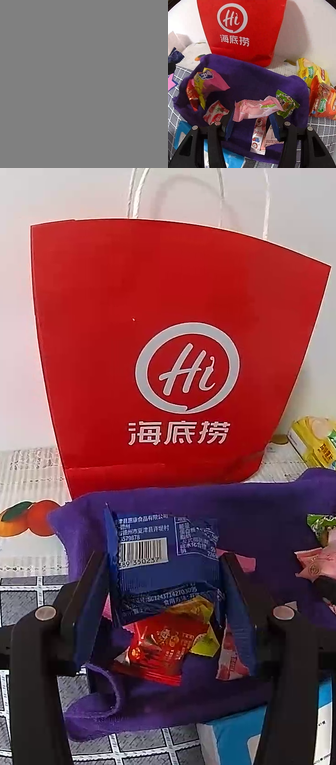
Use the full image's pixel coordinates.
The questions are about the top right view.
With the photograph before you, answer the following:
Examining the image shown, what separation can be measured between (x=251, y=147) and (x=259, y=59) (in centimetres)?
22.9

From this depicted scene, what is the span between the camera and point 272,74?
0.678ft

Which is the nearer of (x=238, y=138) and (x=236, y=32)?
(x=238, y=138)

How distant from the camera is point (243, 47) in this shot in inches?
8.04

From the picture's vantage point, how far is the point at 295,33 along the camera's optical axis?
212 mm

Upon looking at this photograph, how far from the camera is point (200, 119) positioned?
155mm

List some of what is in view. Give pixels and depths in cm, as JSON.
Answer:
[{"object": "pink snack packet", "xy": [256, 108], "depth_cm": 9.9}, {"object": "green packet", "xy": [287, 102], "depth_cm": 14.5}, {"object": "bear-print stick", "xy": [258, 130], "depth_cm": 13.8}]

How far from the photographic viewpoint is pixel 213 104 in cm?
17.1

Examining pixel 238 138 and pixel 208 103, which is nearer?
pixel 238 138

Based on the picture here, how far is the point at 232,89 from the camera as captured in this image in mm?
207

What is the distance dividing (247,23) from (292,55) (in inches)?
9.26

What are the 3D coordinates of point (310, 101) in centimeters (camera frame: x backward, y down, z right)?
(-16.9, 4.5, 15.8)

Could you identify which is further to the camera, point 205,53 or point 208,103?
point 205,53

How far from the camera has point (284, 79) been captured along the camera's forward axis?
0.202 meters

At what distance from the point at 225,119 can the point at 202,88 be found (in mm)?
100

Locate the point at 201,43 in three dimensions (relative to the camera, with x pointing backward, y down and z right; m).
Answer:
(-0.341, -0.233, -0.283)

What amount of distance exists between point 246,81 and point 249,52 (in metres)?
0.082

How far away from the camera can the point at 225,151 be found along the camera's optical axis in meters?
0.096
